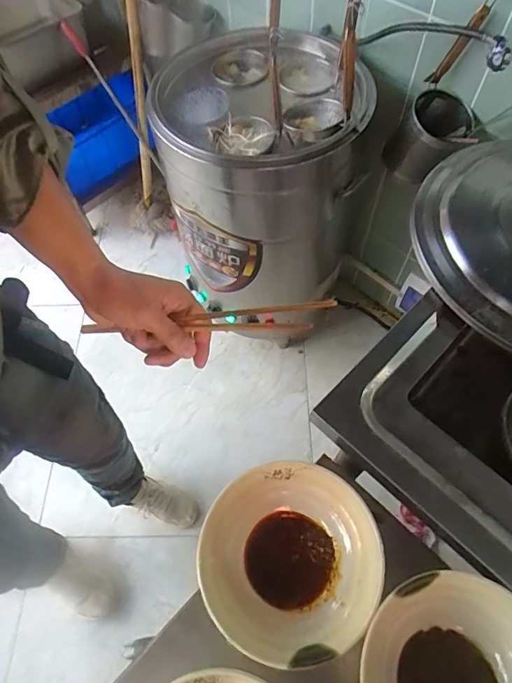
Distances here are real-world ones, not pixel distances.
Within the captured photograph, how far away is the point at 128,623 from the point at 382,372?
96.8 cm

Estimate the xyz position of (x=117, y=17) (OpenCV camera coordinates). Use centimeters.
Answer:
(-51.9, -121.9, 163.5)

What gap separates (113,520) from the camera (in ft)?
4.025

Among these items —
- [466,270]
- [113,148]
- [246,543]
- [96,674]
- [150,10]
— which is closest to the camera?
[246,543]

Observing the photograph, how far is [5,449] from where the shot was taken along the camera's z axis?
605mm

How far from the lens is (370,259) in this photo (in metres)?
1.386

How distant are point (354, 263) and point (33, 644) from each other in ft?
4.422

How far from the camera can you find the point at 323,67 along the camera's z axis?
3.099ft

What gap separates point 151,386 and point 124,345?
19.0 centimetres

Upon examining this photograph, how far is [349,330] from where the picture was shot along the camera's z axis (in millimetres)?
1470

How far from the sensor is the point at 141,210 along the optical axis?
1.668m

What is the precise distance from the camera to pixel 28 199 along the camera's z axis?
1.309 ft

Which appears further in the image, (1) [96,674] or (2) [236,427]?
(2) [236,427]

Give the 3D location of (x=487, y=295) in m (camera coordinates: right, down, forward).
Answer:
(0.325, -0.064, 0.611)

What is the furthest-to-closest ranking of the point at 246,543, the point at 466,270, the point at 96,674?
the point at 96,674
the point at 466,270
the point at 246,543

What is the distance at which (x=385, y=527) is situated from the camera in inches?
22.51

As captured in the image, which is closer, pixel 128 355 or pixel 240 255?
pixel 240 255

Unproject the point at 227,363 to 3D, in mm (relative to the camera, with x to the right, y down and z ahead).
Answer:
(-94, 73, 1450)

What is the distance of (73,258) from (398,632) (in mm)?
525

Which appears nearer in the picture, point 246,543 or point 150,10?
point 246,543

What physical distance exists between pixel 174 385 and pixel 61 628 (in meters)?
0.710

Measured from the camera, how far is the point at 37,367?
606 mm

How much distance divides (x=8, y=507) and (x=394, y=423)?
70.1cm
